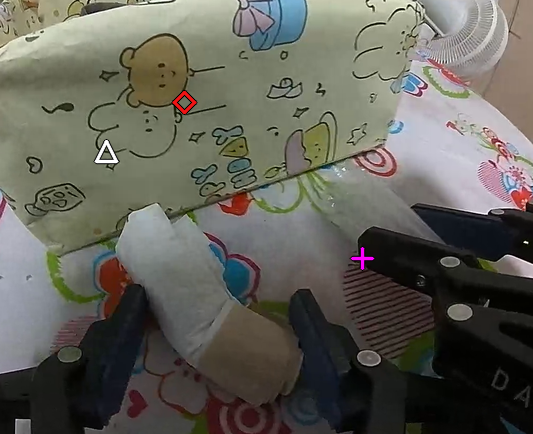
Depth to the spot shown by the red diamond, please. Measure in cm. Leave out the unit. 9.7
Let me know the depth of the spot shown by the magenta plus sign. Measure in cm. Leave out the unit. 13.6
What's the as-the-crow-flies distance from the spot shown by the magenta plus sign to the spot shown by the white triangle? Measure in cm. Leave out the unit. 11.0
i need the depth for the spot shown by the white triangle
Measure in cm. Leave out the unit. 9.5
